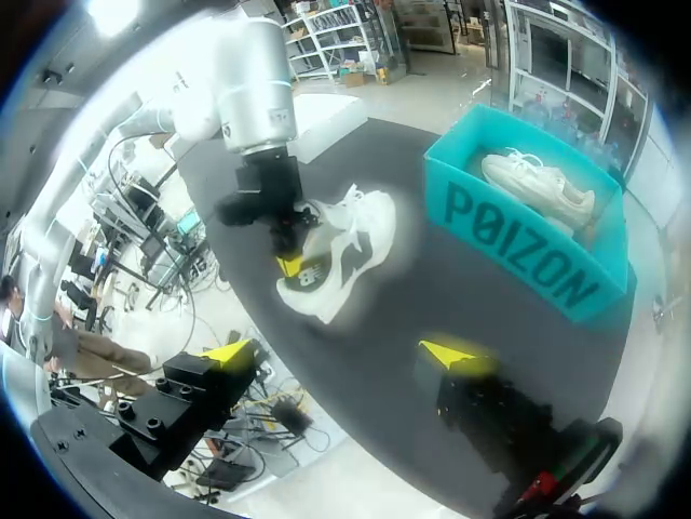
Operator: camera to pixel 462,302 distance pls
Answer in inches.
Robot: 13.6 inches.
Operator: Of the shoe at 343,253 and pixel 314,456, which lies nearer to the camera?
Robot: The shoe at 343,253.
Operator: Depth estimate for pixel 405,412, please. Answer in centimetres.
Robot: 29.4 centimetres.
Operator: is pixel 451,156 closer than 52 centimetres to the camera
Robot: Yes.
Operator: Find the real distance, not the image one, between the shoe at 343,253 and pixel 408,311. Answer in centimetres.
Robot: 14.9 centimetres.
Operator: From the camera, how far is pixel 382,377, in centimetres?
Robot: 33.3 centimetres.
